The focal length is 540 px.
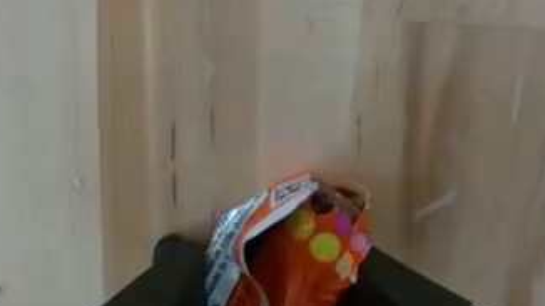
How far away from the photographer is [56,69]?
0.094m

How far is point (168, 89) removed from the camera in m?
0.097

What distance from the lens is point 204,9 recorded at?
0.093 meters

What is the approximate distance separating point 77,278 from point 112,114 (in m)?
0.036

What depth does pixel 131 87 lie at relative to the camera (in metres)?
0.096

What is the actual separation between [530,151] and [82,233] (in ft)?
0.286

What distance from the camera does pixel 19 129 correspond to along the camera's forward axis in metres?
0.096

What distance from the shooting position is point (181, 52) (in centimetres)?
9.5

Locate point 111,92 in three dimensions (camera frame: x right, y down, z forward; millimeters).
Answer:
(-29, -11, 96)

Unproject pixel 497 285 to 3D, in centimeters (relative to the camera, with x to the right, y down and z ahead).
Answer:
(4.6, 2.7, 11.5)

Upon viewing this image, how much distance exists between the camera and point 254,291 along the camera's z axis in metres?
0.092

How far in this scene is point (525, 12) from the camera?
0.098m

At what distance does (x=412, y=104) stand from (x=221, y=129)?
3.5 centimetres

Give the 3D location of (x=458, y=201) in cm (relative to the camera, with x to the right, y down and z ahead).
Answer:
(3.6, 0.9, 10.8)

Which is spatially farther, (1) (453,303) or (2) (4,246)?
(2) (4,246)

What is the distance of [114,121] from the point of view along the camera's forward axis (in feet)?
0.320

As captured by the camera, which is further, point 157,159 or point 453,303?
point 157,159

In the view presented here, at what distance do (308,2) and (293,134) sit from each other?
0.077 ft

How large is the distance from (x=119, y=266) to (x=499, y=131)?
7.8 cm

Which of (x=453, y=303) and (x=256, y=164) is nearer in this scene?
(x=453, y=303)

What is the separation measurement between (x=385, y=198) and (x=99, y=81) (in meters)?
0.058
